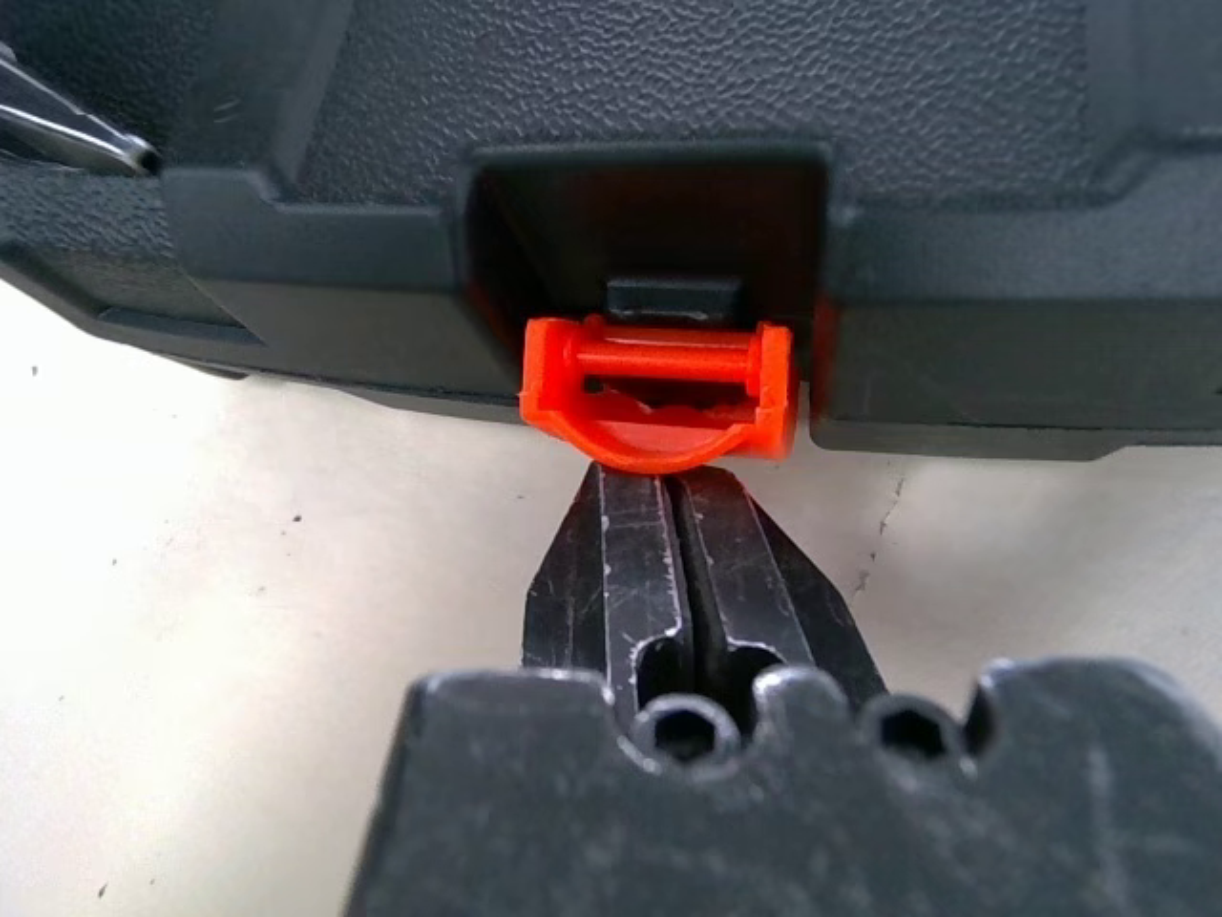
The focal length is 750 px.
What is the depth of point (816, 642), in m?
0.063
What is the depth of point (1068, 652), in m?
0.093
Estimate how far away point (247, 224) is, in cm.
7.5
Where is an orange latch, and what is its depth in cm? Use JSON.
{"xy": [652, 400], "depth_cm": 8.4}
